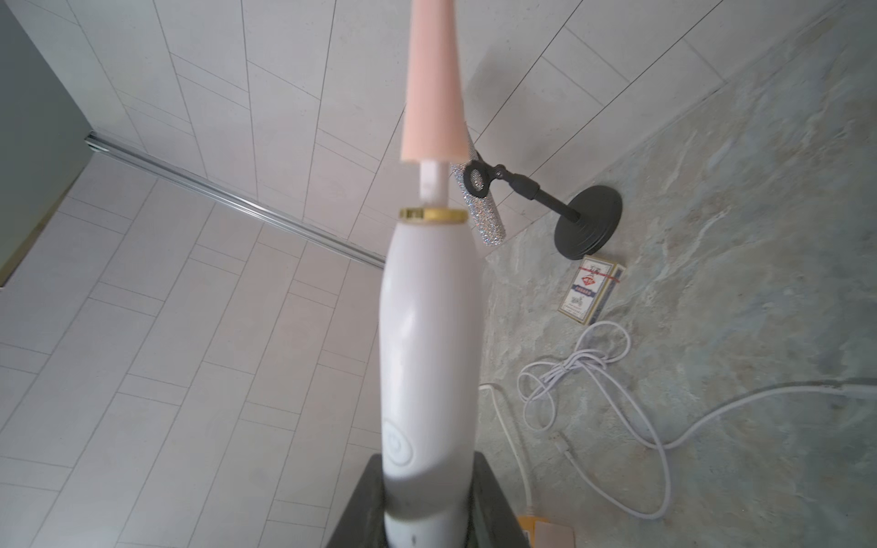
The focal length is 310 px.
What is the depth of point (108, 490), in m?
0.609
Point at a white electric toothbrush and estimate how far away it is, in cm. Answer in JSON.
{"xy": [430, 288], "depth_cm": 6.3}
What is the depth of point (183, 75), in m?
0.539
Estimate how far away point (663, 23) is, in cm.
34.4
